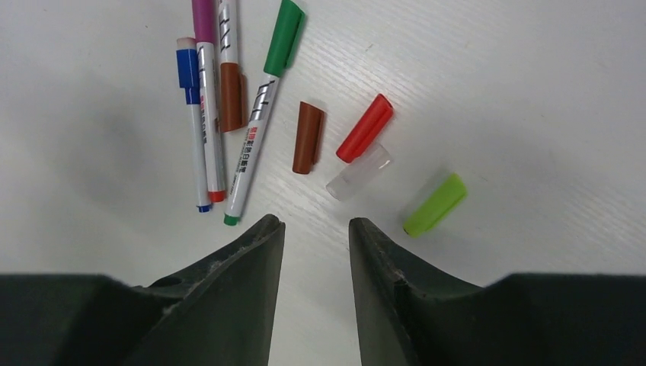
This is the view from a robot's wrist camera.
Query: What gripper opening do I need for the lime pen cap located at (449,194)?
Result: 0.014 meters.
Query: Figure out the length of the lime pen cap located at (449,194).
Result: 0.040 meters.
